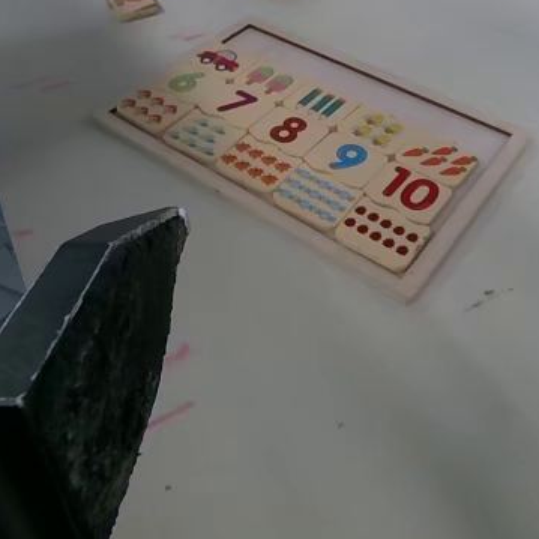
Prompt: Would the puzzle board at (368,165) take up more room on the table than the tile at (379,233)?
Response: Yes.

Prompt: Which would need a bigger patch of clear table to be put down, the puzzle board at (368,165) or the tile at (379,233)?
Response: The puzzle board.

